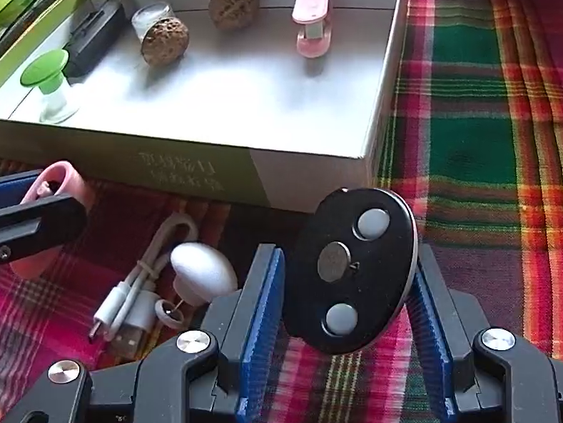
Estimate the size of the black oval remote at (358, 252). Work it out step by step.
True size ~ 4.5 cm
Edges: (314, 347), (388, 191)
Size in the image = sqrt((388 - 314)**2 + (347 - 191)**2) = 173 px
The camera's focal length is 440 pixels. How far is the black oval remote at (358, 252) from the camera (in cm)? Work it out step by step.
Depth = focal length * true size / size in the image = 440 * 4.5 / 173 = 11.4 cm
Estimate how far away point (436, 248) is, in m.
0.149
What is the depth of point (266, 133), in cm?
19.4
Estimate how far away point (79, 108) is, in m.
0.223
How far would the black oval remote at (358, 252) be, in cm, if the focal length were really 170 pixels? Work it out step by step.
Depth = focal length * true size / size in the image = 170 * 4.5 / 173 = 4.4 cm
